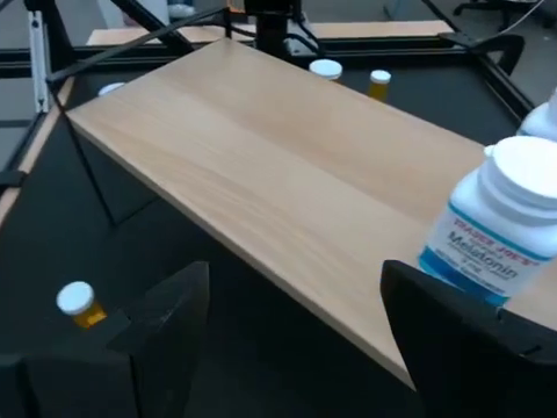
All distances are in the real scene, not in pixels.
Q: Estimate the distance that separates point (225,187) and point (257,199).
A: roughly 2.4 cm
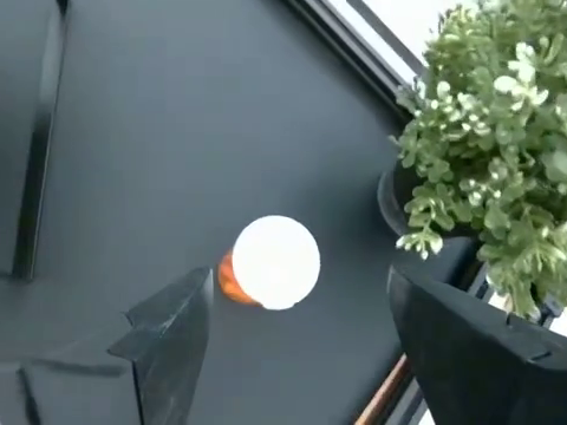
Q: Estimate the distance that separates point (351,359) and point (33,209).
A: roughly 22.4 cm
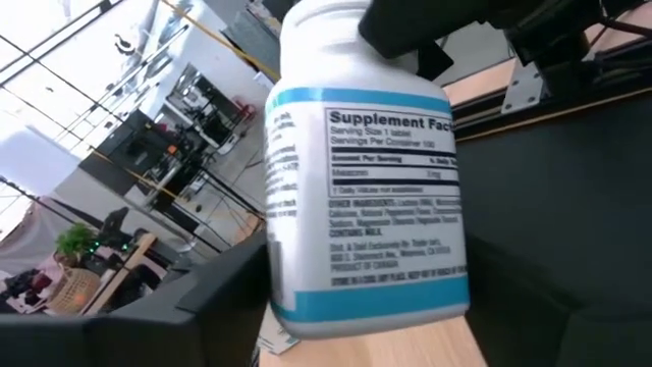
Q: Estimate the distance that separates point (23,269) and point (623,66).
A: roughly 329.6 cm
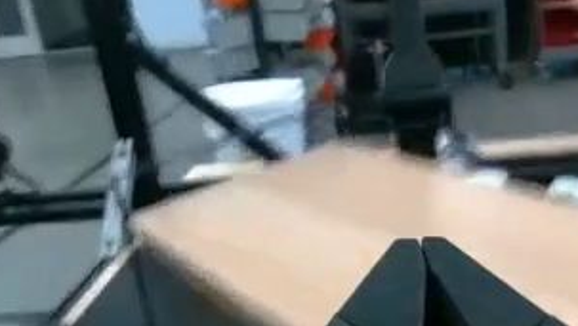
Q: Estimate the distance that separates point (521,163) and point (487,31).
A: roughly 358.7 cm
